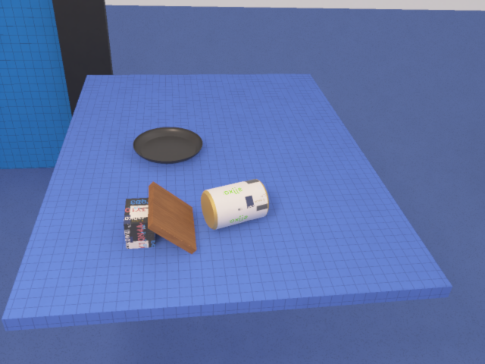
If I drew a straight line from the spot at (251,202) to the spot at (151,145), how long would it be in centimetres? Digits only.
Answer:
36.4
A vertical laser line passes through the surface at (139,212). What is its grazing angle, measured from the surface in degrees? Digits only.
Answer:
90
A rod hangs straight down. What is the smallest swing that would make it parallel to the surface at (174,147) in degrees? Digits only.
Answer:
90
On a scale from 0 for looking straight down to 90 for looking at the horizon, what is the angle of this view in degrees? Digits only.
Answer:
56
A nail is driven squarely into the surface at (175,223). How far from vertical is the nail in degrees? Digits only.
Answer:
42
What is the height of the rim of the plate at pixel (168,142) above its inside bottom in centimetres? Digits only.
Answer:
1.7
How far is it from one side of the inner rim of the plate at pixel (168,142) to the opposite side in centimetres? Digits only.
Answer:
15.7
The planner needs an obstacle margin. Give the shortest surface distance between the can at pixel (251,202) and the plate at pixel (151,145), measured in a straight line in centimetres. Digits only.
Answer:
17.5
